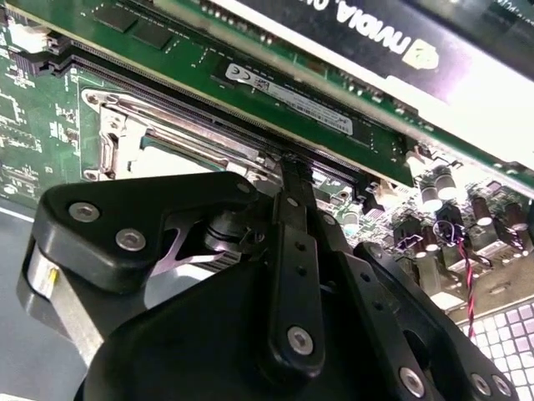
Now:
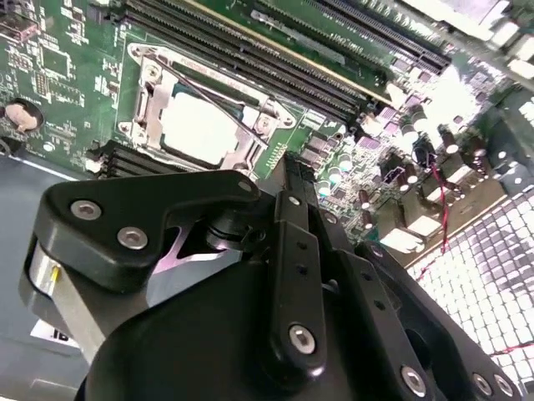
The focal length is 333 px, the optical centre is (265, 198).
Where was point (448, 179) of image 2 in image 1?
[476, 252]
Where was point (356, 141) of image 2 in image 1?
[365, 211]
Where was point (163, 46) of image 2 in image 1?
[125, 93]
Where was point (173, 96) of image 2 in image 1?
[142, 149]
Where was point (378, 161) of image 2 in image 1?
[391, 222]
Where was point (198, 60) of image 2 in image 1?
[169, 111]
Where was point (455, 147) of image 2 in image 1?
[488, 219]
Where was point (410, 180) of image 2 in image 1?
[428, 248]
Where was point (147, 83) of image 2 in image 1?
[110, 134]
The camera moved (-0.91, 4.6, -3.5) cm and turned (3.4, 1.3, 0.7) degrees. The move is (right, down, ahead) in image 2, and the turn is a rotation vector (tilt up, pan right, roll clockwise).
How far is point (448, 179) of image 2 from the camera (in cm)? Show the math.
In image 1: (476, 252)
Lens distortion: small
Corrected for the turn = (476, 252) rotated by (-3.4, -1.3, -0.7) degrees = (469, 269)
Disparity in y = 269 - 179 = 90 px
Pixels from centre = 269 - 198 = 71 px
Depth = (focal length * move down - pixels from centre * move ahead) / disparity = (333 * 4.6 - 71 * (-3.5)) / 90 = (1531.8 - (-248.5)) / 90 = 1780.3 / 90 = 19.8 cm
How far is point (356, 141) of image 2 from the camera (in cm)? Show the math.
In image 1: (365, 211)
Lens distortion: small
Corrected for the turn = (365, 211) rotated by (-3.4, -1.3, -0.7) degrees = (357, 230)
Disparity in y = 230 - 141 = 89 px
Pixels from centre = 230 - 198 = 32 px
Depth = (focal length * move down - pixels from centre * move ahead) / disparity = (333 * 4.6 - 32 * (-3.5)) / 89 = (1531.8 - (-112)) / 89 = 1643.8 / 89 = 18.5 cm
